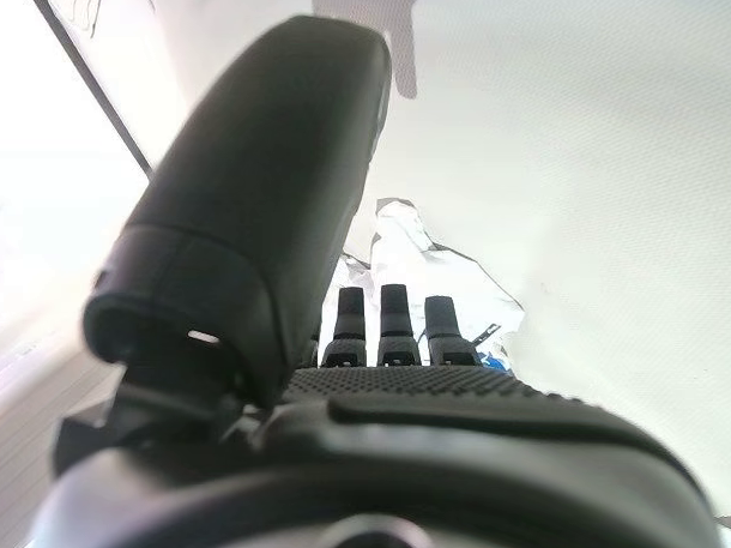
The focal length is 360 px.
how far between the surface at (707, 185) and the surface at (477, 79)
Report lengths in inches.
Best guess: 6.9 in.
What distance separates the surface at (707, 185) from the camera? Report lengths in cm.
That's 25.4 cm.
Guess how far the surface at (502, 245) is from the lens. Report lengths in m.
About 0.371 m from the camera.
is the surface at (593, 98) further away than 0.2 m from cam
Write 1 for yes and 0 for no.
1
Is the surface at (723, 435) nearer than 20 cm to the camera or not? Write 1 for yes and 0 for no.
0
